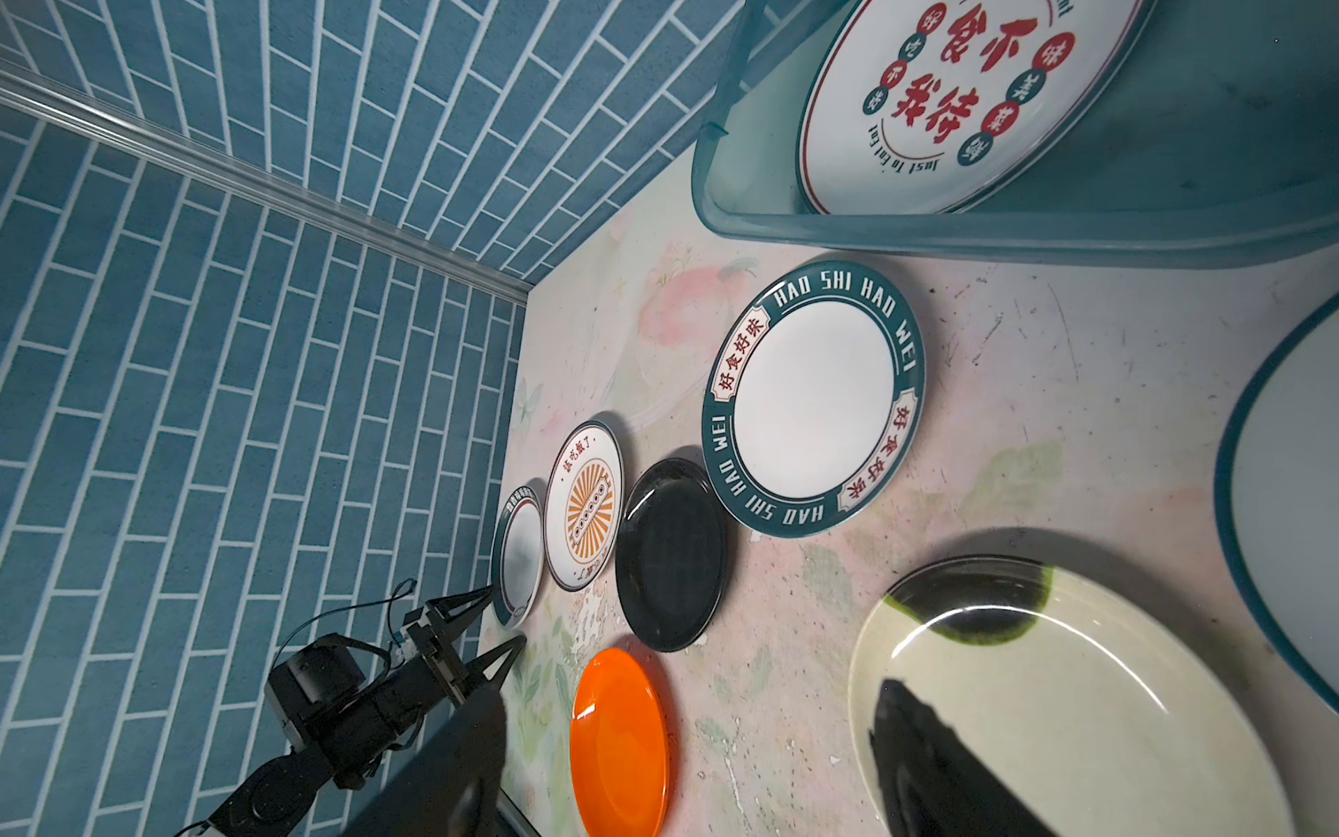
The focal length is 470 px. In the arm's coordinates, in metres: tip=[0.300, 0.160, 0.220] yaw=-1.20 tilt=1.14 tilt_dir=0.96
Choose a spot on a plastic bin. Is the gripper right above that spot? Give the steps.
Plastic bin: pixel (1192, 176)
Going straight down, the gripper lands at: (1017, 665)
Offset right in the picture ≈ 0.112 m
Offset up in the picture ≈ 0.186 m
Picture right, in the arm's axes = (cos(yaw), sin(yaw)) = (cos(-1.20), sin(-1.20)) = (0.362, -0.932)
Picture up, in the arm's axes = (-sin(yaw), cos(yaw)) = (0.932, 0.362)
Move = offset right * picture right + offset up * picture up = 0.112 * (0.362, -0.932) + 0.186 * (0.932, 0.362) = (0.214, -0.037) m
Goal = tip + move = (0.300, 0.160) + (0.214, -0.037) = (0.514, 0.123) m
Length of the move = sqrt(0.214^2 + (-0.037)^2) = 0.217 m
Lined up (within 0.02 m)? 0.217 >= 0.02, so no
